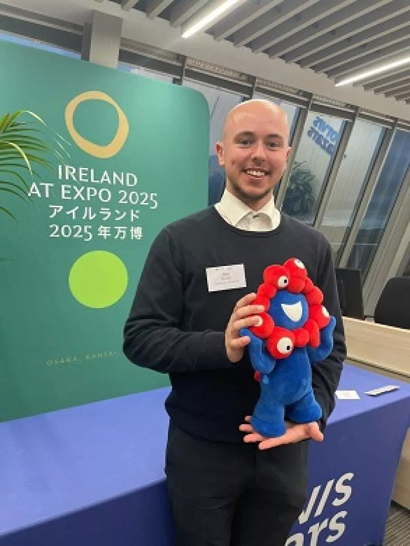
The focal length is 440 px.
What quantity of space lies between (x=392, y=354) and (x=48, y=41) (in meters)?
4.10

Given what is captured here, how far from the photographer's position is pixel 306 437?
990 millimetres

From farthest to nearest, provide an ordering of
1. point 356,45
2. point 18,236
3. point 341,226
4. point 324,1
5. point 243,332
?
point 341,226 > point 356,45 > point 324,1 > point 18,236 > point 243,332

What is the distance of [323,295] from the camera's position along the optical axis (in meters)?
1.12

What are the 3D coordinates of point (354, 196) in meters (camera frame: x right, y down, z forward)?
(2.58, -1.32, 7.50)

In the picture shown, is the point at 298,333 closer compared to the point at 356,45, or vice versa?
the point at 298,333

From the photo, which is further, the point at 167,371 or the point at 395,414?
the point at 395,414

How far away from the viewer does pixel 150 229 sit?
7.65 feet

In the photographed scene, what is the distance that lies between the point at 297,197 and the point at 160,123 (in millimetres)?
4948

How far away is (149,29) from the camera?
13.6 feet

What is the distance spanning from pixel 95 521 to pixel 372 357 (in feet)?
6.68

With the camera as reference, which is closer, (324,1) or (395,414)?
(395,414)

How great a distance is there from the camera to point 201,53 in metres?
4.66

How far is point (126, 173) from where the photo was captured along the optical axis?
222 cm

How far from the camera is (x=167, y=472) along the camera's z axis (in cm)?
113

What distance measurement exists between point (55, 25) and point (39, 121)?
9.01 feet

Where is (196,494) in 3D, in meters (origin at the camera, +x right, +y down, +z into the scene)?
(-0.02, 0.52, 1.02)

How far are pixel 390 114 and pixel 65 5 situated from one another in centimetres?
499

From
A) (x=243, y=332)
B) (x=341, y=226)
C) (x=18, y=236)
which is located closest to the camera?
(x=243, y=332)

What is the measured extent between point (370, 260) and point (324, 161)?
8.00 feet

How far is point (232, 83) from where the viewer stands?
5312mm

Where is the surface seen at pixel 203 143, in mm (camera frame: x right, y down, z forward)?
(-9, -738, 2482)

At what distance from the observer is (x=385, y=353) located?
2.62m
